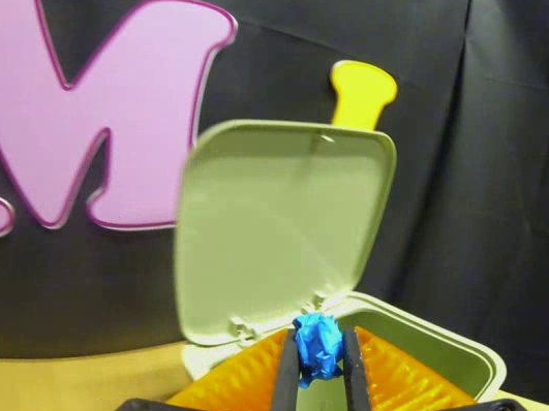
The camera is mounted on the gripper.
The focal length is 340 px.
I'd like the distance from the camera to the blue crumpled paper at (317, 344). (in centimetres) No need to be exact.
14
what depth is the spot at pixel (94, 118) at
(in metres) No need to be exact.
0.30
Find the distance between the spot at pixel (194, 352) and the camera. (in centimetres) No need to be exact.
23
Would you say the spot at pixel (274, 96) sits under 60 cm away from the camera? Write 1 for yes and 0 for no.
1
